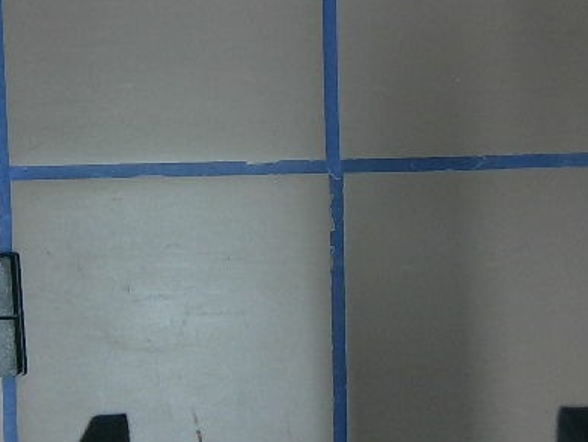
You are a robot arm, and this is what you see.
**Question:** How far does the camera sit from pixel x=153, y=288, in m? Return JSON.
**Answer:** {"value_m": 0.511}

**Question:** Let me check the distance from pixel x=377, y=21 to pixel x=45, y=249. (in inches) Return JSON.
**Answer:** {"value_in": 11.5}

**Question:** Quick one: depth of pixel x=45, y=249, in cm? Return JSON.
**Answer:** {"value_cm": 50.9}

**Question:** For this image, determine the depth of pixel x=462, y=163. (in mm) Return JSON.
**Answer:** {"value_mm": 501}

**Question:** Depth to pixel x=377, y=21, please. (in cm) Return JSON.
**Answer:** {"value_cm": 49.1}

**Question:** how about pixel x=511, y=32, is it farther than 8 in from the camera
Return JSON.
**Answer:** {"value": true}

